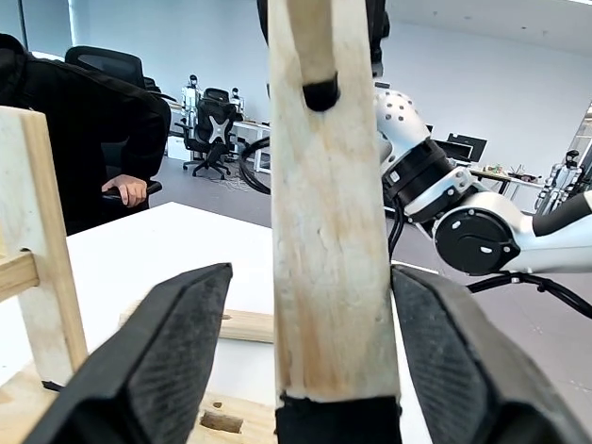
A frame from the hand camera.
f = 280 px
The spot at pixel <336, 344> vs the spot at pixel <49, 270>: is the first one farther from the camera?
No.

Estimate the distance that separates the spot at pixel <298, 297> and the spot at pixel <336, 344>. Reply in plain English.
That's roughly 17 millimetres.

From the camera's point of view, how much farther is the spot at pixel <4, 332> than the spot at pixel <340, 147>? Reply in plain English.
Close to 218 millimetres.

Under 40 millimetres from the camera, the leg located at <332, 233>?
No.

camera to the spot at pixel <340, 373> distance pls
Reply in plain English.
Roughly 79 millimetres.

Guess how far the spot at pixel <298, 297> is from the lens. Reply in plain English.
Maybe 84 millimetres.

Distance of the spot at pixel <302, 206> from camera < 150 millimetres?
Yes.

